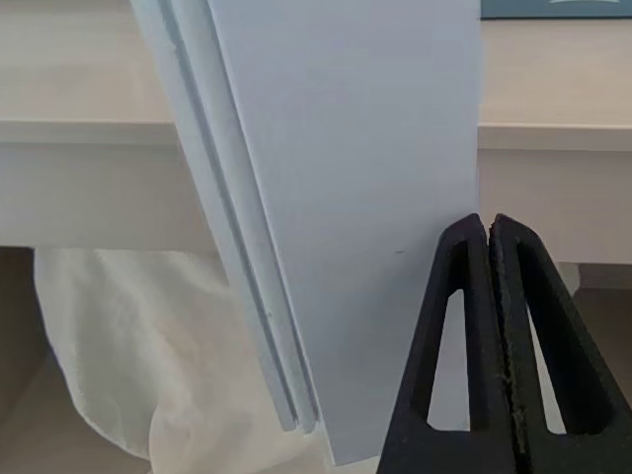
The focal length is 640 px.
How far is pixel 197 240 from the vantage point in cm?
42.0

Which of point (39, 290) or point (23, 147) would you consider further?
point (39, 290)

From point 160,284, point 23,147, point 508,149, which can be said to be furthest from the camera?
point 160,284

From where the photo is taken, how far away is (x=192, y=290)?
24.16 inches

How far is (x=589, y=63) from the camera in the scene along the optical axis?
13.51 inches

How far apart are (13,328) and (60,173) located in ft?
1.739

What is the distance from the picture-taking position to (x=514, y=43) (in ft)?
1.215

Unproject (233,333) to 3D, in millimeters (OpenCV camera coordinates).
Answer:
(-77, 93, 633)

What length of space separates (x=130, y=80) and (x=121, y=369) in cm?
39.7

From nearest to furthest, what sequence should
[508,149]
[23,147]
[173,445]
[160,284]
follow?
[508,149] → [23,147] → [160,284] → [173,445]

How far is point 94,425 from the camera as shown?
742 millimetres

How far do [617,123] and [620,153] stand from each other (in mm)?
17

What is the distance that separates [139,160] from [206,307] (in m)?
0.269

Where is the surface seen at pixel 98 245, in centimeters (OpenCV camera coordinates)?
(-13.7, 0.6, 44.0)

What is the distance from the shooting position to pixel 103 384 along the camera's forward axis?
2.333ft

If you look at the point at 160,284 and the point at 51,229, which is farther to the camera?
the point at 160,284

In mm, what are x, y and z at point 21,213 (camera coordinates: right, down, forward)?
(-177, -13, 429)

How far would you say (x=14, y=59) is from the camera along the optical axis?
424 millimetres

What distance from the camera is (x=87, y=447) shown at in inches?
31.28

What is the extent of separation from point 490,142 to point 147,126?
0.178 metres

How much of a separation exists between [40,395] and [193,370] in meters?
0.293

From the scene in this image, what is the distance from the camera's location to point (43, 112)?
0.374 meters
